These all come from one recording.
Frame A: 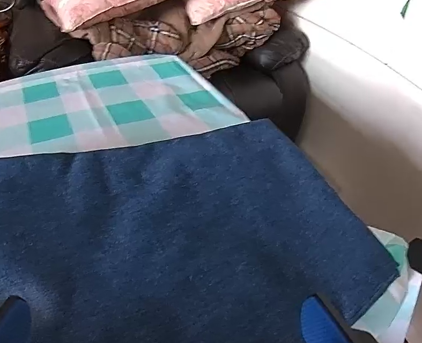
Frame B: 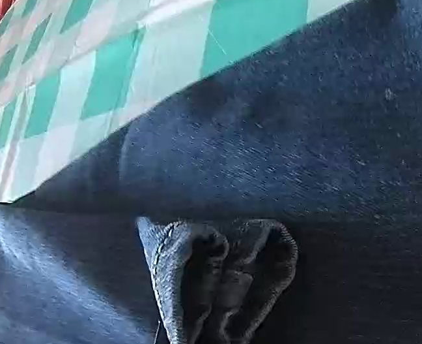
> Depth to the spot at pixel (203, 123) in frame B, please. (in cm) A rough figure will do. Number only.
15
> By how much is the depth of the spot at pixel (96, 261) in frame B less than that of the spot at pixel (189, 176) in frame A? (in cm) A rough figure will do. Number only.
15
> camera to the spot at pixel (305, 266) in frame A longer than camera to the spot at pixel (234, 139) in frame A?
no
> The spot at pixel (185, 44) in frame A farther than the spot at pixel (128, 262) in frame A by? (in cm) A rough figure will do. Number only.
60
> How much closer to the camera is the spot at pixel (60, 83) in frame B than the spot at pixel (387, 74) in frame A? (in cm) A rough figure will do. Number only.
54
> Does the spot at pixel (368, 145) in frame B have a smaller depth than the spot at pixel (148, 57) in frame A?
yes
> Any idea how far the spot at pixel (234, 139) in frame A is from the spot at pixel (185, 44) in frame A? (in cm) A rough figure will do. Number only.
59
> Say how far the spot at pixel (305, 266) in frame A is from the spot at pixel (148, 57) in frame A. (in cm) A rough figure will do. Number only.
50
